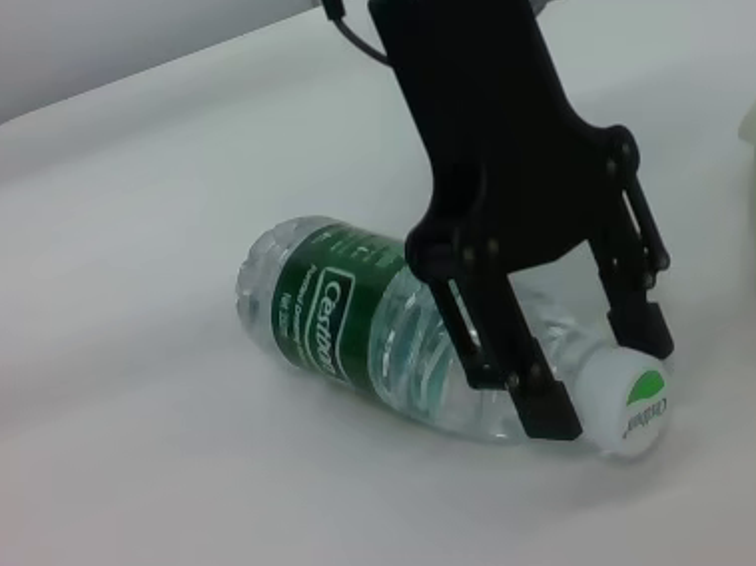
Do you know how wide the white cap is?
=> 0.030 meters
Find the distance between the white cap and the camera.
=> 0.374 meters
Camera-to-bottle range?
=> 0.438 meters
